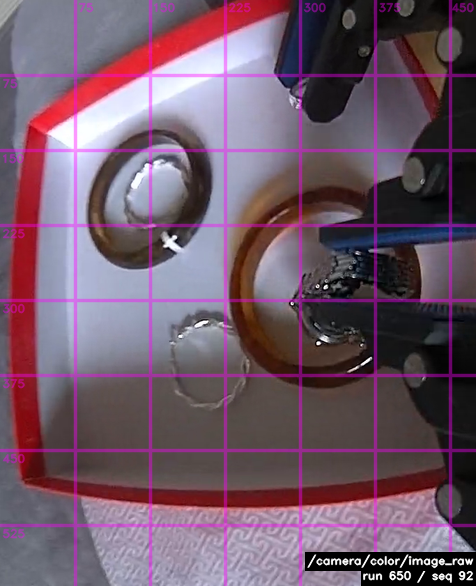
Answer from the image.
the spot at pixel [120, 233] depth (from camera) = 8 inches
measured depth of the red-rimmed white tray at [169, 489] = 6 inches
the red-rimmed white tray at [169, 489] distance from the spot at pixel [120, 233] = 5 inches
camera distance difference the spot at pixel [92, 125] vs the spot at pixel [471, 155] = 7 inches
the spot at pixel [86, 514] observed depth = 8 inches
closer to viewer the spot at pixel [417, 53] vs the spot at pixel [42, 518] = the spot at pixel [417, 53]
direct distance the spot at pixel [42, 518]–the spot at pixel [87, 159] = 9 inches
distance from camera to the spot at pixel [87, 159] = 9 inches
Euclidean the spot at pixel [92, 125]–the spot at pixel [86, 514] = 9 inches
